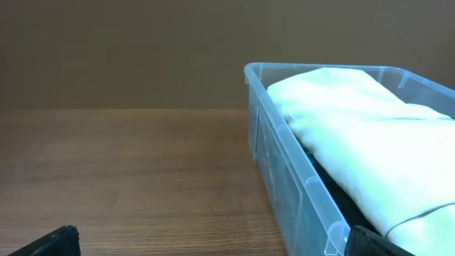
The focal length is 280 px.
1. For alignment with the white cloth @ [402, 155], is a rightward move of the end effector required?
yes
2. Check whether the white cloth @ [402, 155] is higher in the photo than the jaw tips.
yes
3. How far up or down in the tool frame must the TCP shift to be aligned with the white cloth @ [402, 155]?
down: 42 mm
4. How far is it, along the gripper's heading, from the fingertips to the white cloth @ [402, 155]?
about 137 mm
